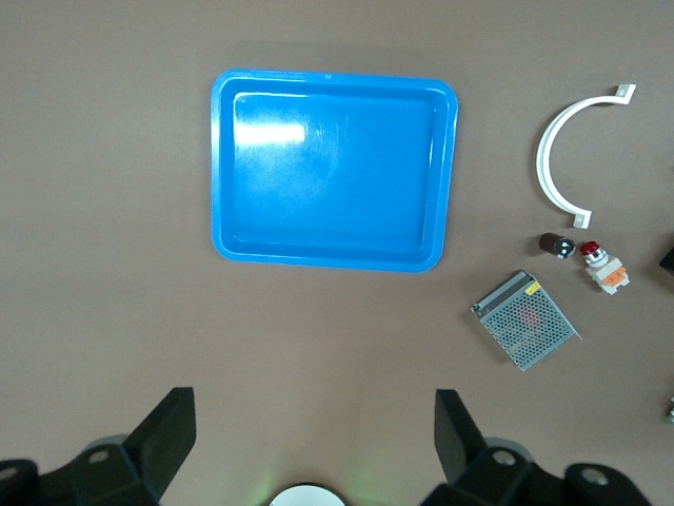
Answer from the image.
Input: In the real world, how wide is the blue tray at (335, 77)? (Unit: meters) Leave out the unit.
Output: 0.337
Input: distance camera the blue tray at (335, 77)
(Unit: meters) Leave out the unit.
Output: 0.535
